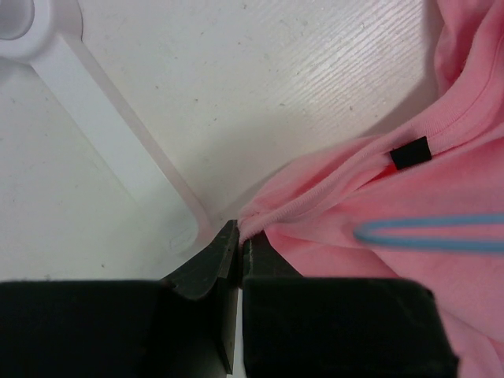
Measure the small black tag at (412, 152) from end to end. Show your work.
Physical size ≈ 1.8 cm
Endpoints: (393, 159), (428, 147)
Size in pixels = √((428 − 393)² + (159 − 147)²) = 37 px
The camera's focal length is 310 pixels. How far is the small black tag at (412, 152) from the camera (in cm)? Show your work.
Depth = focal length × physical size ÷ size in pixels = 310 × 1.8 ÷ 37 = 15.1 cm
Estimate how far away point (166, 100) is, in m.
0.20
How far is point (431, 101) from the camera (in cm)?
18.9
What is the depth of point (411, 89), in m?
0.19
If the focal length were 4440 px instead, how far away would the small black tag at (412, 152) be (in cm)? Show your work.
Depth = focal length × physical size ÷ size in pixels = 4440 × 1.8 ÷ 37 = 216.0 cm
